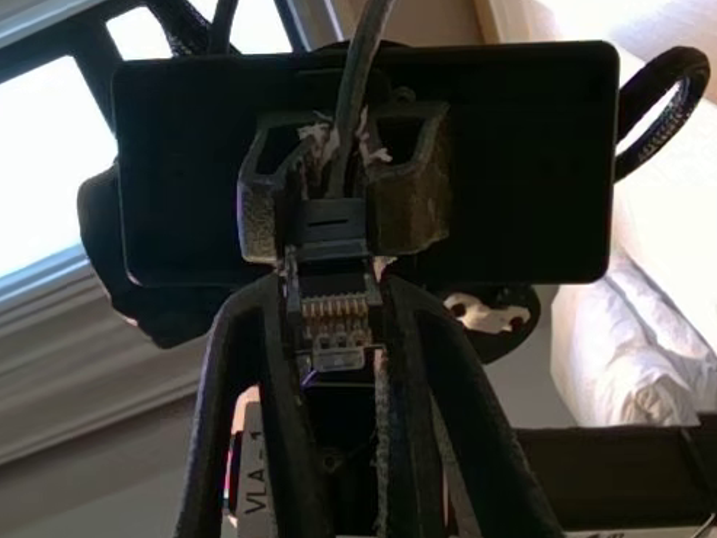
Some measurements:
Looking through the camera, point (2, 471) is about 3.19 meters away.
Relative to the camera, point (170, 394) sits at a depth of 3.18 meters.
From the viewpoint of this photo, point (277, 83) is 0.23 meters away.
